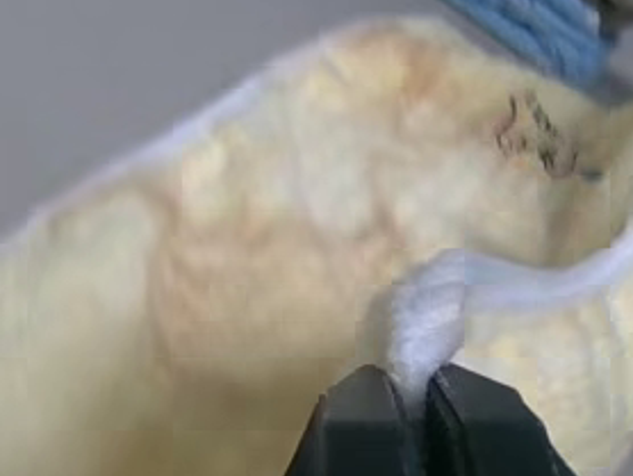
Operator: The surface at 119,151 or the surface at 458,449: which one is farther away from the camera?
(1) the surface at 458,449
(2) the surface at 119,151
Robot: 2
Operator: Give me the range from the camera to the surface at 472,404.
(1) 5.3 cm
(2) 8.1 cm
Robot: 2
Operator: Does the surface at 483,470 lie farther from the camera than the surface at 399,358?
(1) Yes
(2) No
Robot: 2
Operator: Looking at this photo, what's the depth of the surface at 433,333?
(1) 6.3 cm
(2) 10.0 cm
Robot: 2
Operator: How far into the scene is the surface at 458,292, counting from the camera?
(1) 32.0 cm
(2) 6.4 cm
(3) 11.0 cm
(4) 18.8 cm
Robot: 3
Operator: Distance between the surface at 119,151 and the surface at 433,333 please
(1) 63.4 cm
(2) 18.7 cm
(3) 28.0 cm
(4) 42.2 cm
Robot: 2
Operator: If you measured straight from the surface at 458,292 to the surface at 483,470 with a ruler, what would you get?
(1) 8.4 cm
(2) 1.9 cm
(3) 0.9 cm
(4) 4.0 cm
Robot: 4
